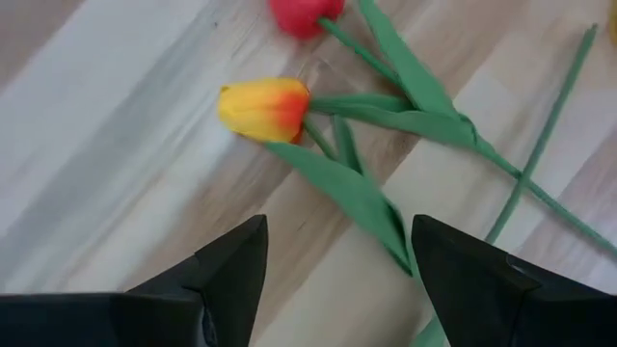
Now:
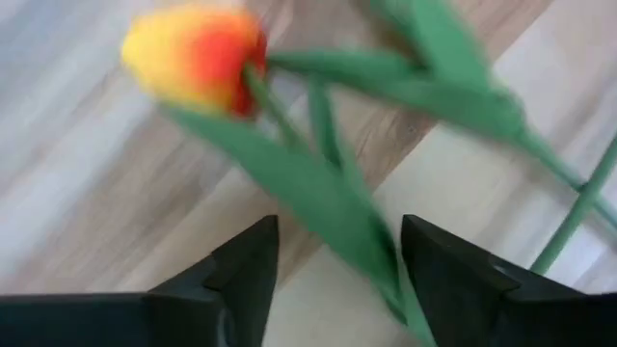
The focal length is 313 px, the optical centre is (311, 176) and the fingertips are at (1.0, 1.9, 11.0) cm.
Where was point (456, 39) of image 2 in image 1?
[428, 86]
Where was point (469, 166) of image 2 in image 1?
[443, 167]
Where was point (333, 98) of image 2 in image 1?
[351, 127]
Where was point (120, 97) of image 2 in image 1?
[211, 132]
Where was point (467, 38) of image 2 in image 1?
[436, 82]
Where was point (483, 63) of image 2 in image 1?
[446, 100]
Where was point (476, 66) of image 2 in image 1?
[445, 99]
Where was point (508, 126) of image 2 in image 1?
[468, 138]
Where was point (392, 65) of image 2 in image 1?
[389, 104]
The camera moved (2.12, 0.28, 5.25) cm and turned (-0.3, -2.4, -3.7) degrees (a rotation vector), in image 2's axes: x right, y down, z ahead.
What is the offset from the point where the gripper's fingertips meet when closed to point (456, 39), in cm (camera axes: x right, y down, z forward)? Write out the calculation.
Match in image 1: (428, 86)
Lens distortion: small
Corrected for the turn = (428, 86) rotated by (0.3, 2.4, 3.7) degrees = (449, 91)
Parallax in y = 91 - 39 = 52 px
Pixels from centre = 91 - 176 = -85 px
Depth = (focal length * move down - pixels from centre * move ahead) / parallax = (313 * 0.28 - (-85) * 5.25) / 52 = (87.64 - (-446.25)) / 52 = 533.89 / 52 = 10.3 cm
Right of the camera = (x - centre x) * depth / focal length = (456 - 311) * 10.3 / 313 = 4.8 cm
Down from the camera = (y - centre y) * depth / focal length = (39 - 176) * 10.3 / 313 = -4.5 cm
From the fingertips = (right, down, depth) - fingertips = (4.8, -4.5, 10.3) - (1.0, 1.9, 11.0) = (3.8, -6.4, -0.7) cm
Would closing now pinch that exact spot? no
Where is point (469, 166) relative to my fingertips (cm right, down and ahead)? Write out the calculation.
Match in image 1: (443, 167)
Lens distortion: small
Corrected for the turn = (443, 167) rotated by (0.3, 2.4, 3.7) degrees = (459, 174)
Parallax in x = 459 - 469 = -10 px
Pixels from centre = 459 - 311 = 148 px
Depth = (focal length * move right - pixels from centre * move ahead) / parallax = (313 * 2.12 - 148 * 5.25) / (-10) = (663.56 - 777) / (-10) = -113.44 / (-10) = 11.3 cm
Right of the camera = (x - centre x) * depth / focal length = (469 - 311) * 11.3 / 313 = 5.7 cm
Down from the camera = (y - centre y) * depth / focal length = (166 - 176) * 11.3 / 313 = -0.4 cm
From the fingertips = (right, down, depth) - fingertips = (5.7, -0.4, 11.3) - (1.0, 1.9, 11.0) = (4.7, -2.3, 0.3) cm
Would closing now pinch that exact spot? no
